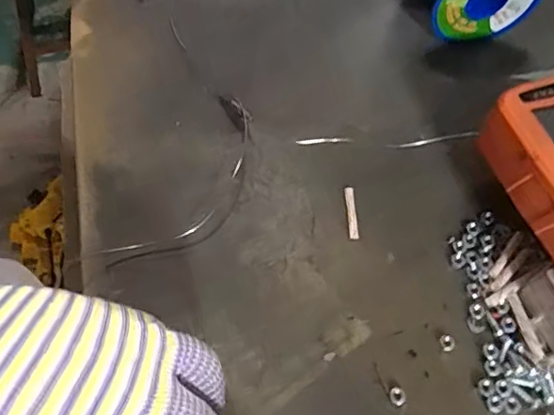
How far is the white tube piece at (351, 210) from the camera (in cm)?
28.6
